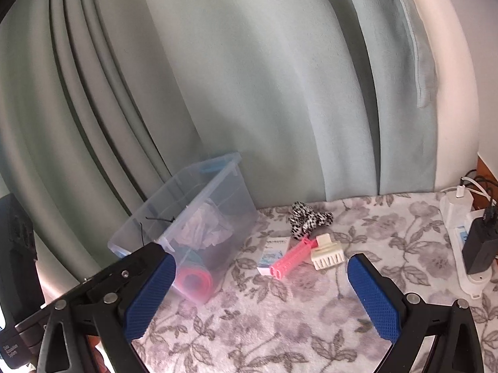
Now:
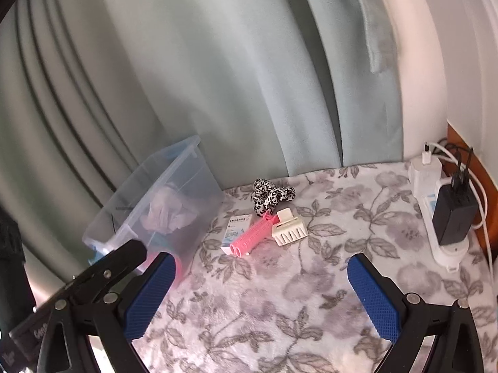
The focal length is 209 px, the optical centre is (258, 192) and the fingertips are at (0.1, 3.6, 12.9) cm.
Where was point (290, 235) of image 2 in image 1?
[328, 260]
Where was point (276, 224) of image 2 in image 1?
[315, 249]
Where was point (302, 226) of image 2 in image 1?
[341, 252]
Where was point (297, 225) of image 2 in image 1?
[336, 251]
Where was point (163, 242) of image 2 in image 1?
[195, 257]
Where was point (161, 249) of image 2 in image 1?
[194, 264]
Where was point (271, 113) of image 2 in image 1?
[317, 138]
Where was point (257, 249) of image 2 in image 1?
[293, 271]
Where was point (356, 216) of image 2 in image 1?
[391, 244]
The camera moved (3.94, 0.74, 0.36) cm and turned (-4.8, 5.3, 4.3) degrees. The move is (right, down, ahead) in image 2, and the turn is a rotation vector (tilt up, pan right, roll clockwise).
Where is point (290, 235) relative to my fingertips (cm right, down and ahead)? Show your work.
In image 1: (328, 260)
Lens distortion: too large to triangulate
Depth ~ 31.6 cm
Right of the camera ~ 4.8 cm
Down from the camera ~ 6.8 cm
From the fingertips = (right, down, depth) - fingertips = (4.8, 6.8, 31.6) - (0.1, 3.6, 12.9) = (4.7, 3.2, 18.7) cm
Between the fingers? no
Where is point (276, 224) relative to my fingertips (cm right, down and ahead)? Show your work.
In image 1: (315, 249)
Lens distortion: too large to triangulate
Depth ~ 34.0 cm
Right of the camera = (x - centre x) * depth / focal length = (276 - 258) * 34.0 / 209 = 2.9 cm
Down from the camera = (y - centre y) * depth / focal length = (224 - 192) * 34.0 / 209 = 5.2 cm
From the fingertips = (right, down, depth) - fingertips = (2.9, 5.2, 34.0) - (0.1, 3.6, 12.9) = (2.8, 1.6, 21.1) cm
Between the fingers? no
